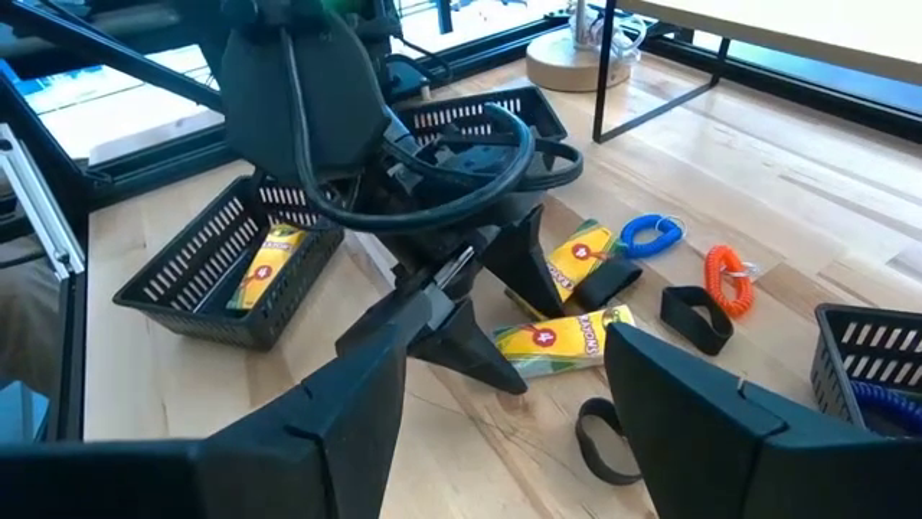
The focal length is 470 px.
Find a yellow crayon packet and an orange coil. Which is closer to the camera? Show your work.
Yellow crayon packet: pixel (558, 345), depth: about 29.9 cm
Orange coil: pixel (722, 258), depth: about 35.3 cm
Compare the depths: 29.9 < 35.3
Answer: yellow crayon packet
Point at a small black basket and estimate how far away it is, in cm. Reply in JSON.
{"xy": [424, 117], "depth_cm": 49.9}
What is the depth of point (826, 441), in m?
0.055
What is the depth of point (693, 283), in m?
0.351
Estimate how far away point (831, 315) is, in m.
0.257
